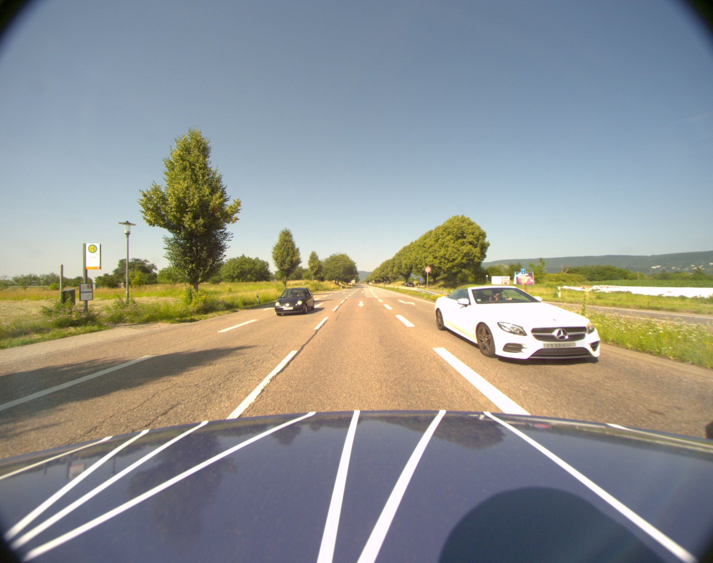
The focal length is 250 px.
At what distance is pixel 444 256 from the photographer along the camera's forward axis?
53.2 meters

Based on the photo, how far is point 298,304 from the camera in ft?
42.4

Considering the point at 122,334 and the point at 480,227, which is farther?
the point at 480,227

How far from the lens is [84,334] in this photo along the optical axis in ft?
29.9

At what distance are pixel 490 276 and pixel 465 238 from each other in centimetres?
1664

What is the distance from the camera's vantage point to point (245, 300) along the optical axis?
22.8 meters

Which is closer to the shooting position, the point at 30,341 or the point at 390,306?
the point at 30,341

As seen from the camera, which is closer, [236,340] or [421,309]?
[236,340]

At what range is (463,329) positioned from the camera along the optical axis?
5.96 m

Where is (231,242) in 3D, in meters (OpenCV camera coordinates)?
(-8.37, -2.63, 17.15)

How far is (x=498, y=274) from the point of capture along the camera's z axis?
215 ft

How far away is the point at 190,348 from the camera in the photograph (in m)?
7.13

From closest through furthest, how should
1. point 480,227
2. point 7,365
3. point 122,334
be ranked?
1. point 7,365
2. point 122,334
3. point 480,227

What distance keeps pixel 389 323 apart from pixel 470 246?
4773cm

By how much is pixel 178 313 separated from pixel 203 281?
3.03m

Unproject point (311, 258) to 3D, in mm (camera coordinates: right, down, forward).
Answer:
(-9656, -5115, 55696)

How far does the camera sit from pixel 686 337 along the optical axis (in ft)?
17.1

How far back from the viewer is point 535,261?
5845 cm

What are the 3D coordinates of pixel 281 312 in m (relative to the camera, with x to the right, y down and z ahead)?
(-3.75, 1.58, 12.78)

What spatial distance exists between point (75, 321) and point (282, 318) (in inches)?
296

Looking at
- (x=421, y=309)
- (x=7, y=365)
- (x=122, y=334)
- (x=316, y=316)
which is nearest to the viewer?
(x=7, y=365)

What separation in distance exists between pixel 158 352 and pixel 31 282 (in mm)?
108321

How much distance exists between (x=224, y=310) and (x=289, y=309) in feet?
25.5
